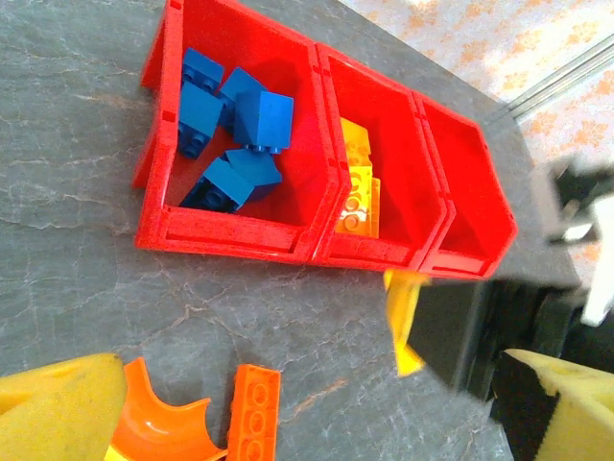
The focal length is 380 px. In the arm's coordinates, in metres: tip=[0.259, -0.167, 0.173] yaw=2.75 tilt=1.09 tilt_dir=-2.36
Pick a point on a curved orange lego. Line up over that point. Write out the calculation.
Curved orange lego: at (154, 429)
Where the gripper would land: (150, 405)
Offset right in the picture ≈ 0.006 m
Offset up in the picture ≈ -0.011 m
Picture right, in the arm's axes = (cos(yaw), sin(yaw)) = (cos(2.75), sin(2.75)) = (-0.924, 0.382)
Picture up, in the arm's axes = (-sin(yaw), cos(yaw)) = (-0.382, -0.924)
Move = offset right * picture right + offset up * picture up = 0.006 * (-0.924, 0.382) + (-0.011) * (-0.382, -0.924) = (-0.001, 0.012) m
New position = tip + move = (0.259, -0.167) + (-0.001, 0.012) = (0.258, -0.155) m
Distance to move = sqrt((-0.001)^2 + 0.012^2) = 0.012 m
Lined up before the move (within 0.02 m)? 0.012 < 0.02, so yes
